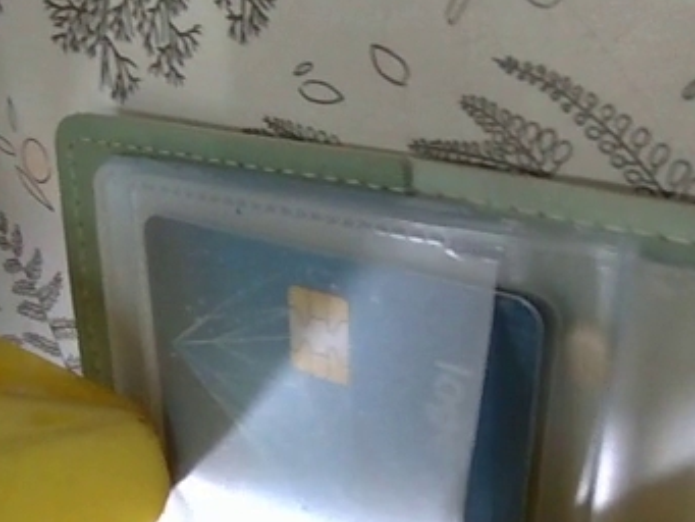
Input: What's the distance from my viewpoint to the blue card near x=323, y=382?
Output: 10.5 centimeters.
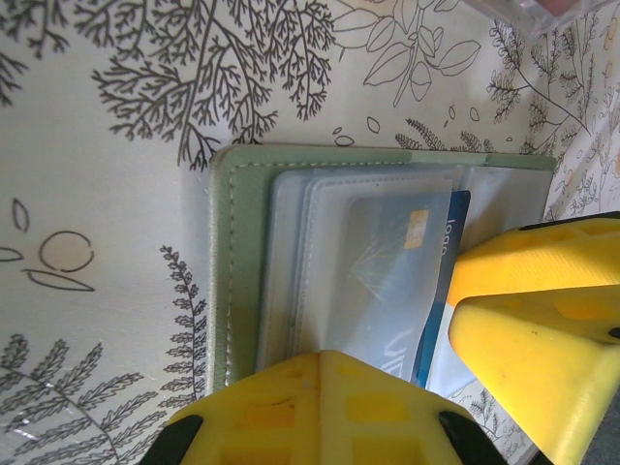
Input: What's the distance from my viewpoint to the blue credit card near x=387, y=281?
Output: 10.6 centimeters.
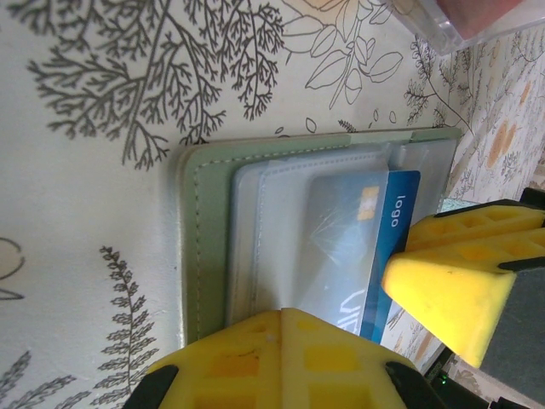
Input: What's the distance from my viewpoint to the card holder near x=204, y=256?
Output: 7.4 centimeters.
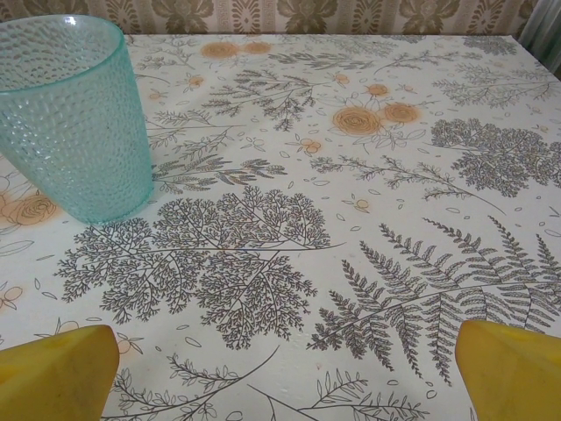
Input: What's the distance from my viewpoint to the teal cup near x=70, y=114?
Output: 14.4 centimeters.
